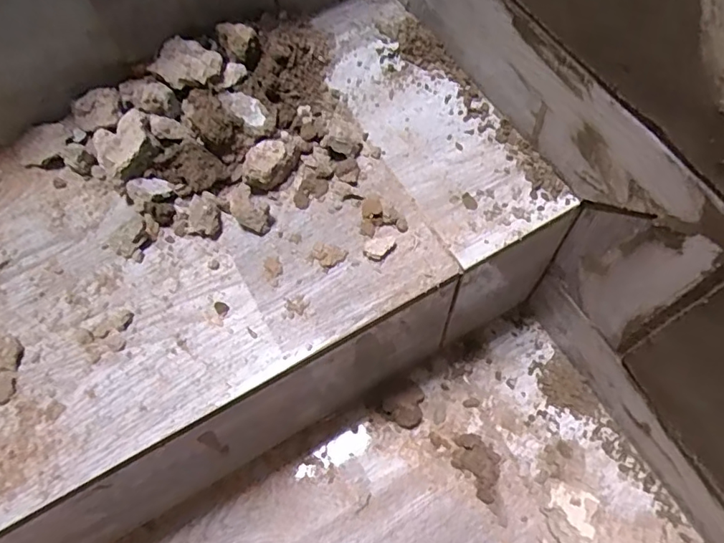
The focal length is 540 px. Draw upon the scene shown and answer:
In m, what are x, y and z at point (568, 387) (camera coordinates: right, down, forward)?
(0.188, 0.105, 0.489)

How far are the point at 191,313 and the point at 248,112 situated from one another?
139 millimetres

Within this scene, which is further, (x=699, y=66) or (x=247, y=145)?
(x=247, y=145)

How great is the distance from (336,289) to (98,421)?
0.16 metres

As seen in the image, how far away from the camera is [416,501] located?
0.46 metres

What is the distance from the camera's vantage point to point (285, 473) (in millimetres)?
478

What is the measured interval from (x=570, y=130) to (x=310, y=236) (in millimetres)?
176

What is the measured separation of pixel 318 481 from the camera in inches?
18.58

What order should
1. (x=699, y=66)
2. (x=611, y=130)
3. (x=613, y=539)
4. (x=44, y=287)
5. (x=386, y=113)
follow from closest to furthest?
(x=699, y=66) < (x=611, y=130) < (x=44, y=287) < (x=386, y=113) < (x=613, y=539)

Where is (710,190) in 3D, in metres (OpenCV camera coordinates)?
(0.168, -0.039, 0.260)

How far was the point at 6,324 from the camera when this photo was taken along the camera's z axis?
0.35 meters

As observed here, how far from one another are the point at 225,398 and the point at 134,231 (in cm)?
12.9

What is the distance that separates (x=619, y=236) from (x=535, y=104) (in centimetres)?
10.0

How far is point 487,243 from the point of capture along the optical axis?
1.139 feet

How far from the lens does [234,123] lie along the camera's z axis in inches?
14.11

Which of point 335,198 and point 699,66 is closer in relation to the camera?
point 699,66

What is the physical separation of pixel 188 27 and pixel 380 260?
0.776ft

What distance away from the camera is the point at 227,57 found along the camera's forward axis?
0.39 meters

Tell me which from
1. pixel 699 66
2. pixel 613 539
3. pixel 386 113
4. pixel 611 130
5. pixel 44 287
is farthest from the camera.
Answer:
pixel 613 539

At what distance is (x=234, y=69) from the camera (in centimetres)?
39.2

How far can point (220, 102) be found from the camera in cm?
36.9

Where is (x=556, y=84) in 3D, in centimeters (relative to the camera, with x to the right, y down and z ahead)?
(11.7, -11.2, 32.2)
